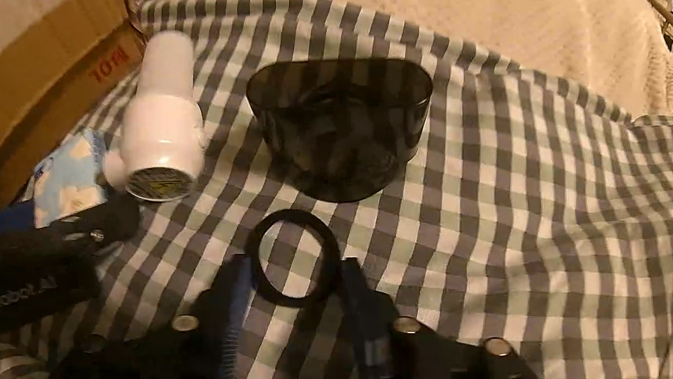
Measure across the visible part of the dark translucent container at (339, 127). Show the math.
Physical size ≈ 6.2 cm
Edges: (339, 57), (341, 203)
Size in pixels = √((341 − 339)² + (203 − 57)²) = 146 px
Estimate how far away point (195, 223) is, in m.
0.140
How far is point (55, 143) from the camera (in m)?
0.154
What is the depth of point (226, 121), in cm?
16.4
